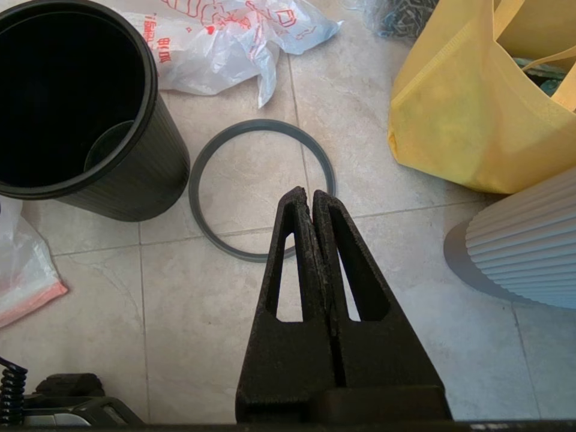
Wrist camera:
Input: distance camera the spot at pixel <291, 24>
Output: 67.4 centimetres
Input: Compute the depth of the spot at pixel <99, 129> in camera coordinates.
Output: 68.5 centimetres
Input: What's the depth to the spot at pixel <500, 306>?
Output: 64.2 centimetres
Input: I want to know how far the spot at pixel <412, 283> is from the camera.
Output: 65.0 centimetres
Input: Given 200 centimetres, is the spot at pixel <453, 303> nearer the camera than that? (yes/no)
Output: yes
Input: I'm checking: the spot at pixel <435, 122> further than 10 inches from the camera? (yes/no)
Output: yes
